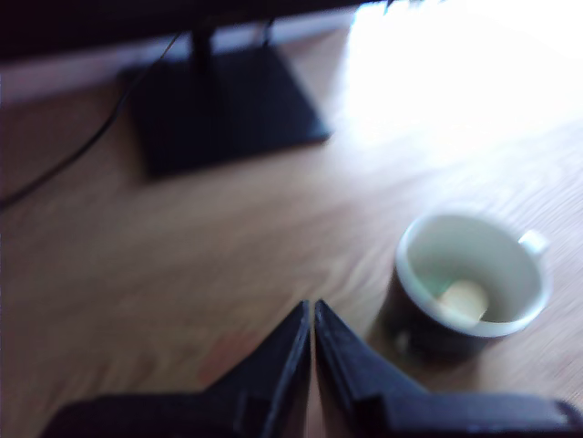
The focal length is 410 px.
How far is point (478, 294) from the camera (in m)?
0.28
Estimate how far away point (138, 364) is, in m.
0.27
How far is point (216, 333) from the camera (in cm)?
28.1
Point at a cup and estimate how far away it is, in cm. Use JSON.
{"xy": [446, 248], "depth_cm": 28.0}
